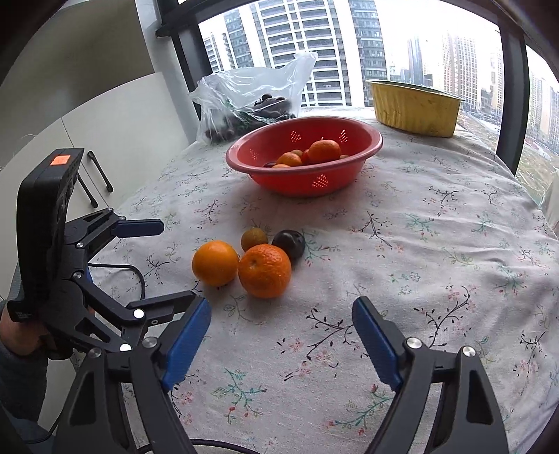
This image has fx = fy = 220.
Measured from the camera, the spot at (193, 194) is 12.2 in away.
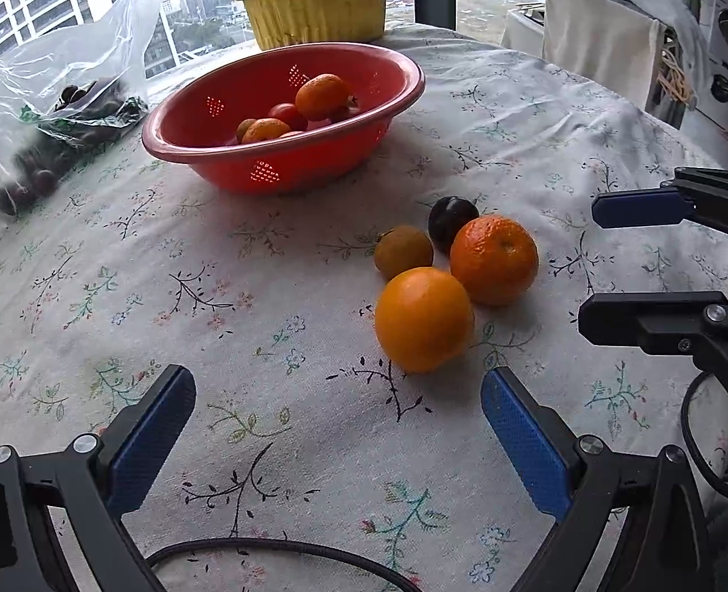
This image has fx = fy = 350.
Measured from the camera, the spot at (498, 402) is 4.0 in away.
